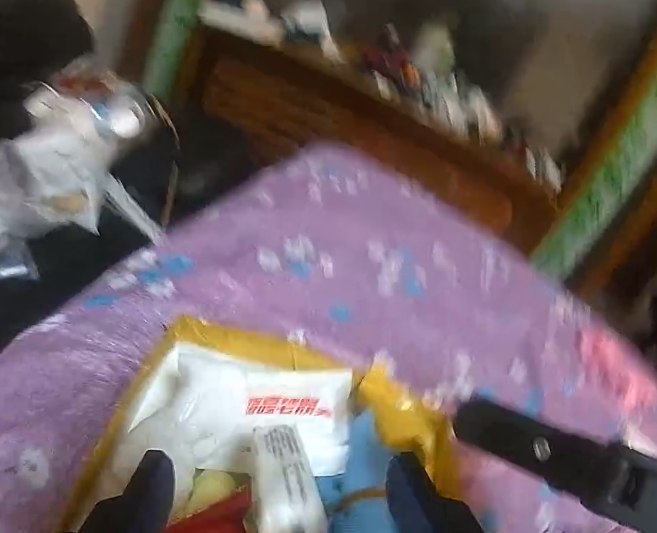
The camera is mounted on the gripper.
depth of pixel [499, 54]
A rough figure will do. Looks like 47 in.
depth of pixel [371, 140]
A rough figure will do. Looks like 48 in.
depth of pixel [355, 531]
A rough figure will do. Looks like 6 in.
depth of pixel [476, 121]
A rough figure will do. Looks like 46 in.
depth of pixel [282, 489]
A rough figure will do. Looks like 5 in.
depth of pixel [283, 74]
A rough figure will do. Looks like 47 in.
